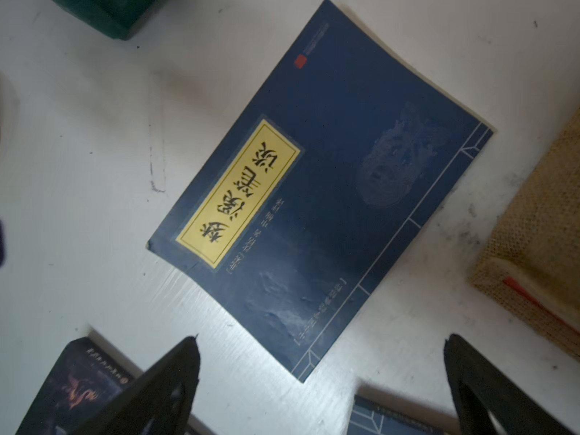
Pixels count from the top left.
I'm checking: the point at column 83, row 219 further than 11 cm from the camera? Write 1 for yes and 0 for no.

1

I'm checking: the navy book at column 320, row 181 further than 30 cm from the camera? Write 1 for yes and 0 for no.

0

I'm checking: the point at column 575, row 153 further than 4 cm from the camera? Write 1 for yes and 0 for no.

1

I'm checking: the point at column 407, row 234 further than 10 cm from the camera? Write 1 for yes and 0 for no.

1

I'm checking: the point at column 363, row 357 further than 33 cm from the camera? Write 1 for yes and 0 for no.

0

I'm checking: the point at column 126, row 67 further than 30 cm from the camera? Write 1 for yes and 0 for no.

0

